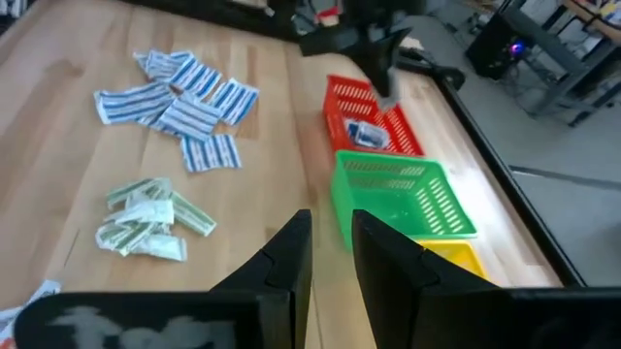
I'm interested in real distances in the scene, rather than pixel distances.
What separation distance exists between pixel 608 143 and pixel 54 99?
4.26 metres

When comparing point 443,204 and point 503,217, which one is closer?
point 443,204

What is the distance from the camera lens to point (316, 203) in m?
0.38

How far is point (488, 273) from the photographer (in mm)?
392

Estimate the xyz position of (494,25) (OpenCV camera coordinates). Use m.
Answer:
(1.845, -1.447, 3.107)

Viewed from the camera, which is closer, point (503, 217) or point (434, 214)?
point (434, 214)

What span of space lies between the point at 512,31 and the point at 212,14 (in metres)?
3.31

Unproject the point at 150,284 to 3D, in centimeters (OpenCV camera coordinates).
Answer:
(-13.2, 9.5, 26.1)

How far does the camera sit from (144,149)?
0.34 meters

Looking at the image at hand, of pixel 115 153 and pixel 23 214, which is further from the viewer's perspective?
pixel 115 153

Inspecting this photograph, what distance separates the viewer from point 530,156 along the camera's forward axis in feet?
8.02

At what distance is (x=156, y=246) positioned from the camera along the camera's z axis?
276mm

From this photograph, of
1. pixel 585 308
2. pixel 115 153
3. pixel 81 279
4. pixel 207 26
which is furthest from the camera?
pixel 207 26

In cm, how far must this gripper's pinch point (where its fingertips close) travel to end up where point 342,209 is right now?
24.2

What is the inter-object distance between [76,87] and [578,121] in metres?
4.07

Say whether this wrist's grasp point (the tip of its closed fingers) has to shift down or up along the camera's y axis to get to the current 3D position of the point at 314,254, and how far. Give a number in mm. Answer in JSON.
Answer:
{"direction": "down", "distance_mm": 69}

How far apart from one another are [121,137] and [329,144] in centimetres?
25.9

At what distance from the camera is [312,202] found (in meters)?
0.38

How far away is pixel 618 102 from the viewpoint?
3.70 metres

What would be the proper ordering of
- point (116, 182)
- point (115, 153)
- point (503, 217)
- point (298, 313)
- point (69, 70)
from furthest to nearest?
1. point (503, 217)
2. point (69, 70)
3. point (115, 153)
4. point (116, 182)
5. point (298, 313)

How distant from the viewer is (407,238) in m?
0.08

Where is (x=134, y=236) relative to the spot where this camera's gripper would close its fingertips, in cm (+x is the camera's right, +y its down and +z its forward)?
(-16.0, 3.7, 15.8)

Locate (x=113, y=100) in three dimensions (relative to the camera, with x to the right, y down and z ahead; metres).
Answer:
(-0.232, -0.084, 0.371)

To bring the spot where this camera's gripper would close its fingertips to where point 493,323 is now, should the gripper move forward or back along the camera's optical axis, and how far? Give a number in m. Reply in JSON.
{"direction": "back", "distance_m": 0.070}

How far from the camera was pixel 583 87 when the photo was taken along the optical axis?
2.77m

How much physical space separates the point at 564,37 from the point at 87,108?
4.00m

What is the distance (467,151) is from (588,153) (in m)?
3.17
